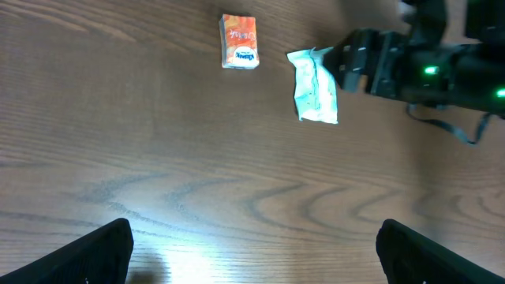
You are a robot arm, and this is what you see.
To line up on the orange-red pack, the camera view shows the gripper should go up.
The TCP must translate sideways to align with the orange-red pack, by 20 millimeters to the left.
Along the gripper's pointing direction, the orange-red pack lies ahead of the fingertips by 317 millimeters.
